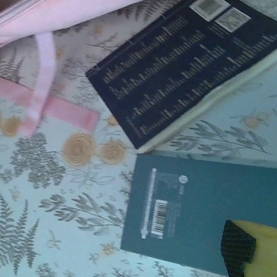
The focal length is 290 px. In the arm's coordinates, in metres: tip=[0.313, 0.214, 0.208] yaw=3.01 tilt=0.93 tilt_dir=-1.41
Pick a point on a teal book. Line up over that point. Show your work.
Teal book: pixel (216, 208)
Going straight down, the gripper lands at: (180, 250)
Offset right in the picture ~ 0.034 m
Offset up in the picture ~ 0.032 m
Picture right, in the arm's axes = (cos(yaw), sin(yaw)) = (cos(3.01), sin(3.01)) = (-0.991, 0.131)
Picture up, in the arm's axes = (-sin(yaw), cos(yaw)) = (-0.131, -0.991)
Move = offset right * picture right + offset up * picture up = 0.034 * (-0.991, 0.131) + 0.032 * (-0.131, -0.991) = (-0.038, -0.027) m
New position = tip + move = (0.313, 0.214) + (-0.038, -0.027) = (0.275, 0.187) m
Distance to move = sqrt((-0.038)**2 + (-0.027)**2) = 0.047 m
Lined up to begin with (within 0.02 m)? 0.047 >= 0.02, so no
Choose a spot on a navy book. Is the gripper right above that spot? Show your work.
Navy book: pixel (187, 61)
Going straight down, the gripper lands at: (180, 250)
Offset right in the picture ~ 0.032 m
Offset up in the picture ~ 0.185 m
Picture right, in the arm's axes = (cos(yaw), sin(yaw)) = (cos(3.01), sin(3.01)) = (-0.991, 0.131)
Picture up, in the arm's axes = (-sin(yaw), cos(yaw)) = (-0.131, -0.991)
Move = offset right * picture right + offset up * picture up = 0.032 * (-0.991, 0.131) + 0.185 * (-0.131, -0.991) = (-0.056, -0.179) m
New position = tip + move = (0.313, 0.214) + (-0.056, -0.179) = (0.257, 0.035) m
Distance to move = sqrt((-0.056)**2 + (-0.179)**2) = 0.188 m
Lined up (within 0.02 m)? 0.188 >= 0.02, so no
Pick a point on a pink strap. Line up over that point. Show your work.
Pink strap: pixel (44, 96)
Going straight down, the gripper lands at: (180, 250)
Offset right in the picture ~ -0.139 m
Offset up in the picture ~ 0.178 m
Picture right, in the arm's axes = (cos(yaw), sin(yaw)) = (cos(3.01), sin(3.01)) = (-0.991, 0.131)
Picture up, in the arm's axes = (-sin(yaw), cos(yaw)) = (-0.131, -0.991)
Move = offset right * picture right + offset up * picture up = -0.139 * (-0.991, 0.131) + 0.178 * (-0.131, -0.991) = (0.114, -0.195) m
New position = tip + move = (0.313, 0.214) + (0.114, -0.195) = (0.427, 0.019) m
Distance to move = sqrt(0.114**2 + (-0.195)**2) = 0.226 m
Lined up to begin with (within 0.02 m)? 0.226 >= 0.02, so no
